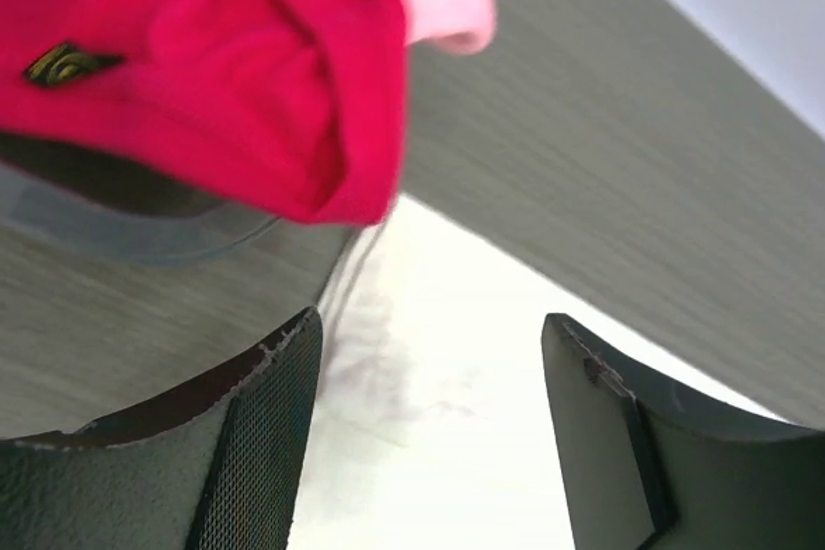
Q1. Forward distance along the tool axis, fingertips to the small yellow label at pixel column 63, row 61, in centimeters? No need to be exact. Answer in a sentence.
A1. In the pointing direction, the distance still to close between the jaws and the small yellow label at pixel column 63, row 61 is 5cm.

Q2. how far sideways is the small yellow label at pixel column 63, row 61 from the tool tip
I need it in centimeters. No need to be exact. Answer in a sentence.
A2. The lateral offset of the small yellow label at pixel column 63, row 61 from the gripper fingertips is 10cm left.

